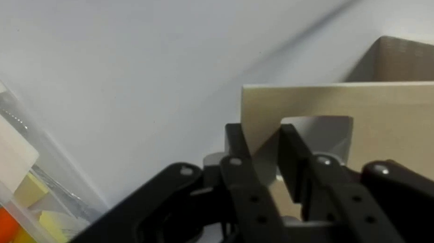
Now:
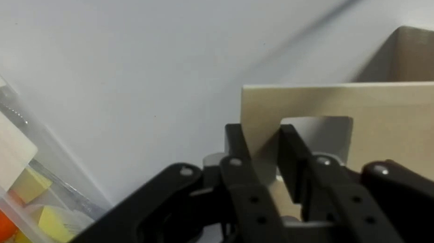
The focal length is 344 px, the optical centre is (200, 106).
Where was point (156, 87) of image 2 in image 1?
[155, 93]
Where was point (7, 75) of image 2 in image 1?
[8, 81]
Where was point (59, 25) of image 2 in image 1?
[61, 32]
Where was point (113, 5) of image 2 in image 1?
[115, 13]
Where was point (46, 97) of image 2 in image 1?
[46, 103]
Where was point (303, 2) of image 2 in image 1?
[297, 13]
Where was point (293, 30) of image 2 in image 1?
[288, 39]
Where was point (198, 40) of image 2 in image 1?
[197, 48]
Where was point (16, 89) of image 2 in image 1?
[16, 95]
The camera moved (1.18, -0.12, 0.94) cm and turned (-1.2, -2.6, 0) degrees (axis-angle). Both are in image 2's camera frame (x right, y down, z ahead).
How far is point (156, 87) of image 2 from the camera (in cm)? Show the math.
In image 1: (155, 93)
Lens distortion: small
Corrected for the turn = (155, 93) rotated by (1.2, 2.6, 0) degrees = (171, 86)
Disparity in x = 171 - 156 = 15 px
Pixels from centre = 171 - 200 = -29 px
Depth = (focal length × move right - pixels from centre × move ahead) / disparity = (344 × 1.18 - (-29) × 0.94) / 15 = (405.92 - (-27.26)) / 15 = 433.18 / 15 = 28.9 cm
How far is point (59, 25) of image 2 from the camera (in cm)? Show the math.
In image 1: (61, 32)
Lens distortion: small
Corrected for the turn = (61, 32) rotated by (1.2, 2.6, 0) degrees = (78, 26)
Disparity in x = 78 - 59 = 19 px
Pixels from centre = 78 - 200 = -122 px
Depth = (focal length × move right - pixels from centre × move ahead) / disparity = (344 × 1.18 - (-122) × 0.94) / 19 = (405.92 - (-114.68)) / 19 = 520.6 / 19 = 27.4 cm
